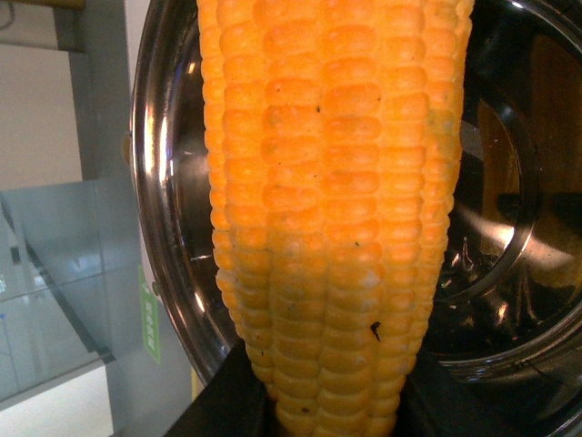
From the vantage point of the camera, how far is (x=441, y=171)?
60 mm

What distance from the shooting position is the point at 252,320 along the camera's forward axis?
66 millimetres

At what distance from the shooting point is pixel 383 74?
0.055 meters

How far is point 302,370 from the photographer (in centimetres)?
6.3

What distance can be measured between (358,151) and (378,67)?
0.042 feet

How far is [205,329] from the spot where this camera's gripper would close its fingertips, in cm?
12.3

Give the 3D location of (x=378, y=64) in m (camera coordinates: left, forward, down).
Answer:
(-0.013, 0.055, -0.024)

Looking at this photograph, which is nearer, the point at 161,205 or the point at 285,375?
the point at 285,375

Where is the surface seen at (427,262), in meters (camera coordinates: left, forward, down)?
(-0.024, 0.063, 0.007)

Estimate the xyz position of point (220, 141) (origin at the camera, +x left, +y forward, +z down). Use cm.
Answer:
(1.3, 6.4, -1.4)

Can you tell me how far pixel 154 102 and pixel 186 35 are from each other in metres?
0.038

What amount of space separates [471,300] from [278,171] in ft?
0.505

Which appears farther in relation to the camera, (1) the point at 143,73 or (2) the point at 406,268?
(1) the point at 143,73

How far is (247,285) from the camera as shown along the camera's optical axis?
64 mm

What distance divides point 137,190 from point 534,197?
19.4 cm

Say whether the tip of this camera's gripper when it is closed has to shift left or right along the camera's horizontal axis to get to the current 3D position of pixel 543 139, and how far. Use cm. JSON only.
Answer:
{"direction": "right", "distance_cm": 9.2}

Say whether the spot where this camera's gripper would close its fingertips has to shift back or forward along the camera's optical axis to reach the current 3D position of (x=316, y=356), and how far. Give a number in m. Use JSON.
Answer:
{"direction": "back", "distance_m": 0.038}

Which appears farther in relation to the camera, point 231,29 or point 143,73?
point 143,73

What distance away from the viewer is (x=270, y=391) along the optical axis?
6.7 centimetres

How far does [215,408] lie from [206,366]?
15.0 cm

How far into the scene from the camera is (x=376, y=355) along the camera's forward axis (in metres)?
0.063

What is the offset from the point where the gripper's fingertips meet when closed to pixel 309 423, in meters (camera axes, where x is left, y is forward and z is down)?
(0.005, -0.035, 0.014)

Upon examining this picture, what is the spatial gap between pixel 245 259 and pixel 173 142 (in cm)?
14.6

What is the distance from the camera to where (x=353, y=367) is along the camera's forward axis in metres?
0.062

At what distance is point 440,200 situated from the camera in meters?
0.061
